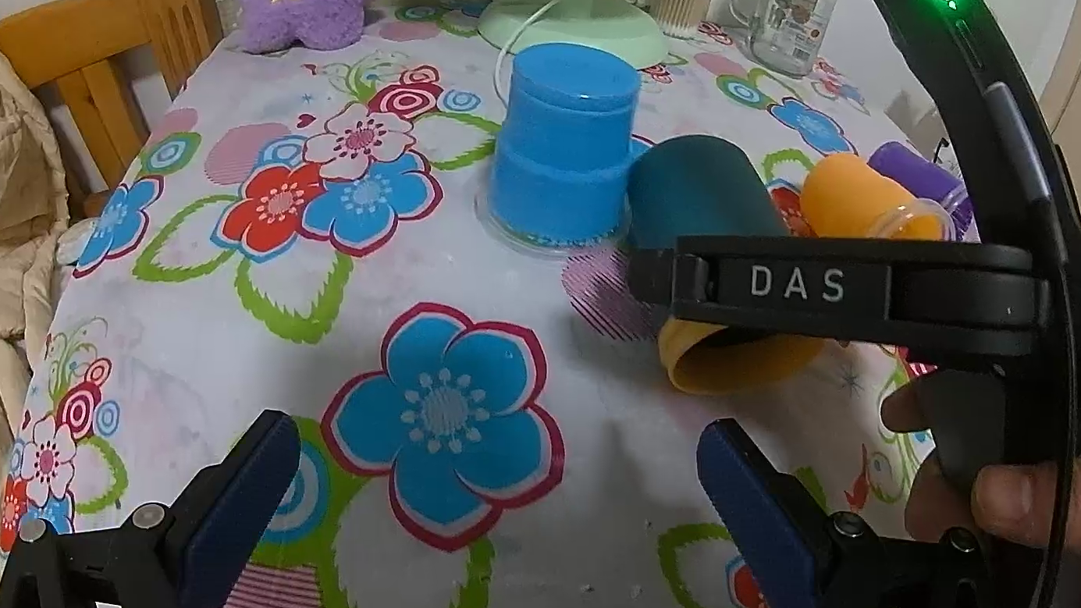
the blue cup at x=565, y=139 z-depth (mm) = 179
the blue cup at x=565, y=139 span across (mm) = 57
